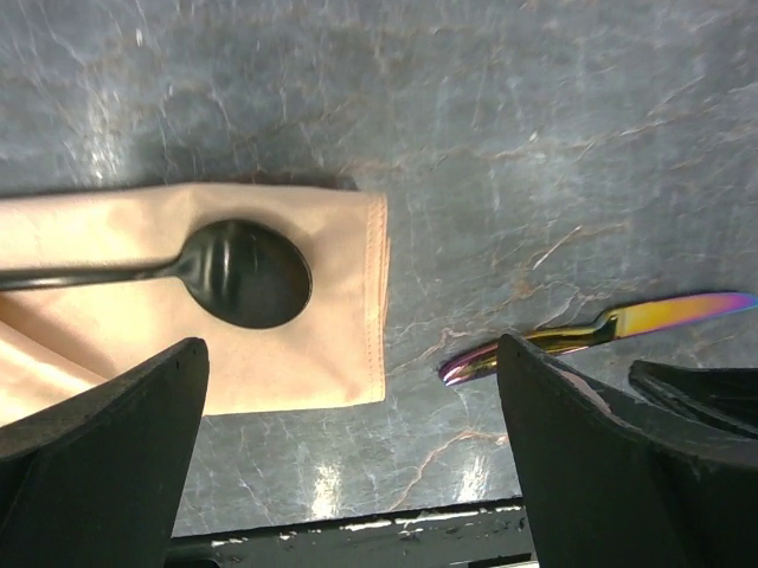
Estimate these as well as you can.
- Is the iridescent knife at (642,318) inside a full-height crop that spans from the image's left edge to the gripper?
(a) yes
(b) no
- b
- To close the gap between the iridescent knife at (642,318) and the black spoon at (242,269) by moving only the iridescent knife at (642,318), which way should the arm slide it in the image, right or left?
(a) right
(b) left
- b
- To move the black spoon at (242,269) away from the middle of the image, do I slide it right or left?
(a) right
(b) left
- b
